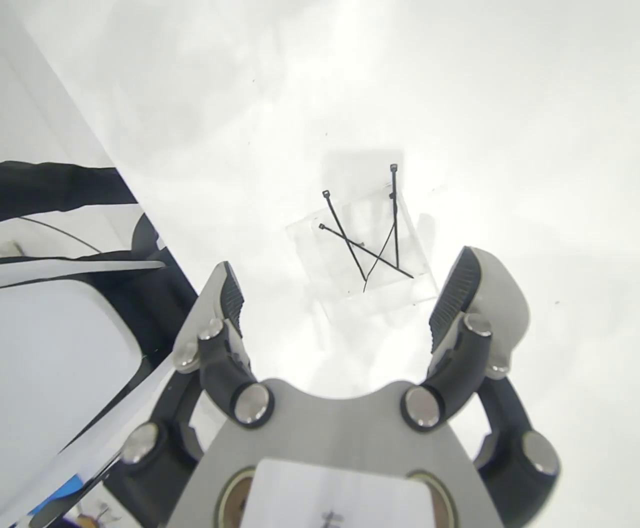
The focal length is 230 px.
Question: Who's farther from the camera here, point (425,236) or point (85,329)?
[a] point (425,236)
[b] point (85,329)
Answer: [b] point (85,329)

Question: Quick check: how far is point (191,235) from point (453,319)?
[a] 702 millimeters
[b] 165 millimeters
[c] 433 millimeters
[d] 267 millimeters
Answer: [d] 267 millimeters

Question: Please estimate how far point (425,236) lies from point (283,269).
[a] 142 millimeters
[b] 29 millimeters
[c] 13 millimeters
[d] 65 millimeters
Answer: [a] 142 millimeters

Question: i need the depth for point (354,258)
[a] 135 millimeters
[b] 210 millimeters
Answer: [b] 210 millimeters

Question: Estimate how far from the lens point (453,319) is.
[a] 300 millimeters
[b] 81 millimeters
[c] 156 millimeters
Answer: [b] 81 millimeters

Question: Which is farther away in this picture, point (510,55) or point (283,269)?
[a] point (283,269)
[b] point (510,55)
Answer: [a] point (283,269)

Question: How much distance separates the camera from point (191,235)?
[a] 247 millimeters
[b] 509 millimeters
Answer: [a] 247 millimeters

